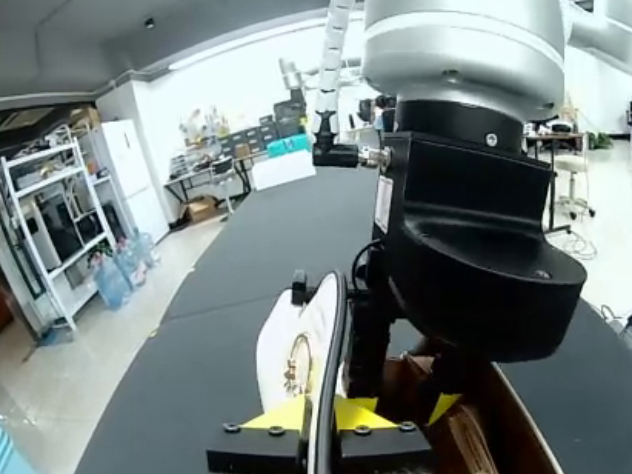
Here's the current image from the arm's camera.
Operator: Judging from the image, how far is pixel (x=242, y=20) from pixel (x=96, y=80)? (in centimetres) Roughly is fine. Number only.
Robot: 253
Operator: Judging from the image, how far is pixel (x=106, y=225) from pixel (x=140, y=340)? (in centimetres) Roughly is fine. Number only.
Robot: 199
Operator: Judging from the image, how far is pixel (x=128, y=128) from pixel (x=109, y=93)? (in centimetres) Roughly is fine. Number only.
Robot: 95
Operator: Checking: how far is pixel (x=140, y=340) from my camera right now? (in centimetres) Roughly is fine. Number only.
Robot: 214
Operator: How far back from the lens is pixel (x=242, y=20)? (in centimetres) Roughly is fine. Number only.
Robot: 436
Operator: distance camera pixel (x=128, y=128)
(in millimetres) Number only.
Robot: 4182
